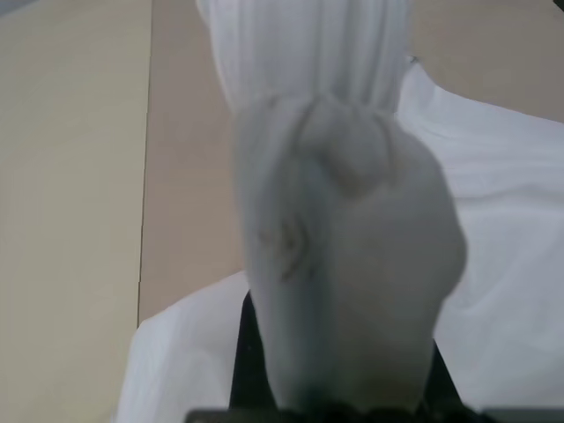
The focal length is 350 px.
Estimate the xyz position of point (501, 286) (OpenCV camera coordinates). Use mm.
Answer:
(129, 44, 200)

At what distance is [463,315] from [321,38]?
0.559ft

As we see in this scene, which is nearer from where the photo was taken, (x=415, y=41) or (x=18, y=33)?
(x=415, y=41)

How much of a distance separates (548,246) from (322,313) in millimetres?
199

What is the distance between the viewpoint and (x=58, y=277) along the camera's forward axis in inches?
12.48

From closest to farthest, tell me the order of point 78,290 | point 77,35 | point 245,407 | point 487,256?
point 245,407, point 487,256, point 78,290, point 77,35

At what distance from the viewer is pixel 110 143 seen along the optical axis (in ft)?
1.24

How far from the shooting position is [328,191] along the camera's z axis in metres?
0.09

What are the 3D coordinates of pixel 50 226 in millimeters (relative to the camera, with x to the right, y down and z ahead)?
(-234, 16, 350)

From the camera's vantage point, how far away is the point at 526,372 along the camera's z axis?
0.18m

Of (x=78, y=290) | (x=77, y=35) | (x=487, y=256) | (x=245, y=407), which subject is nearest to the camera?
(x=245, y=407)

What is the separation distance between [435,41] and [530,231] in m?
0.18

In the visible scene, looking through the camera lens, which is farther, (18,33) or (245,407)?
(18,33)

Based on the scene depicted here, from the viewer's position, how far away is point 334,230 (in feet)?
0.27

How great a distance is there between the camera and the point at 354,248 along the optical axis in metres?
0.08

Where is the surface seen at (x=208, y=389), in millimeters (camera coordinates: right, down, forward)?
(-40, 100, 192)

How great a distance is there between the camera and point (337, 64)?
13.0 centimetres

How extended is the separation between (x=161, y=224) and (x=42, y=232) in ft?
0.50

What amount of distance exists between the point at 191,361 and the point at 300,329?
16.1cm

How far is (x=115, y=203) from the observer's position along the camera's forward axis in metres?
0.33

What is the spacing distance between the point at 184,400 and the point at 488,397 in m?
0.17

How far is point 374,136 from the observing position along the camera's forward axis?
0.13m

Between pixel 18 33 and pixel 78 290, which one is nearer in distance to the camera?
pixel 78 290
